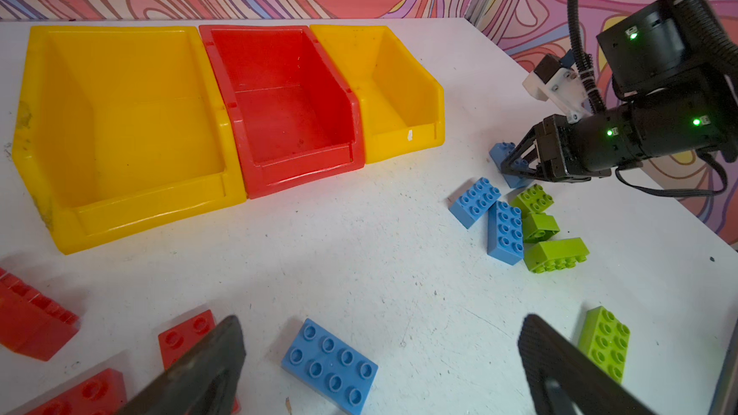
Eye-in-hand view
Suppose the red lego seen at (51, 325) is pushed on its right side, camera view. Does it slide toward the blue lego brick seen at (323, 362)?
No
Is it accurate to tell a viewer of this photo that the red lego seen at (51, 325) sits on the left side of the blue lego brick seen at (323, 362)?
Yes
